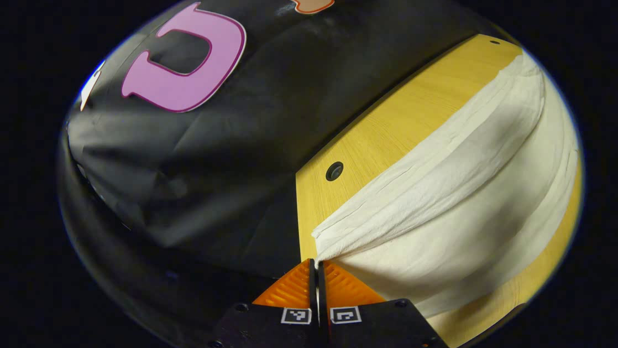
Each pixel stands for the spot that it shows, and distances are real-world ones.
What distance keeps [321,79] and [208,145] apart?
1.044ft

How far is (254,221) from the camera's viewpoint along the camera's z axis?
544 mm

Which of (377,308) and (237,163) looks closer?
(377,308)

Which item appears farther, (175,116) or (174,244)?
(174,244)

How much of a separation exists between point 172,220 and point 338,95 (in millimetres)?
629

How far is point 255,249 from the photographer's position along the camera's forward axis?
1.813 ft

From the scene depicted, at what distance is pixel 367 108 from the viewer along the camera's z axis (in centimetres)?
42.6

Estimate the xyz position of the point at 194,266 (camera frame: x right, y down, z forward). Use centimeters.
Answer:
(-40.1, 34.9, 43.0)

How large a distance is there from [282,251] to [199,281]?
34.1cm

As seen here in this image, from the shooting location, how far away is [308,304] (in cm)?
7.3

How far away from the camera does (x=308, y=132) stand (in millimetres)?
446

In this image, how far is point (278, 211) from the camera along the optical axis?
56.6 cm

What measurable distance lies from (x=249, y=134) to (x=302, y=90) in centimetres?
16.9

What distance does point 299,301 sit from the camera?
0.076 m

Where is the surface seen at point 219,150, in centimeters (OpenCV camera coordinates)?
(-22.4, -6.8, 39.9)

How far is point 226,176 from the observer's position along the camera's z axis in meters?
0.451

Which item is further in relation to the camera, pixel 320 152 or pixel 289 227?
pixel 289 227

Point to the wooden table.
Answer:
(396, 124)
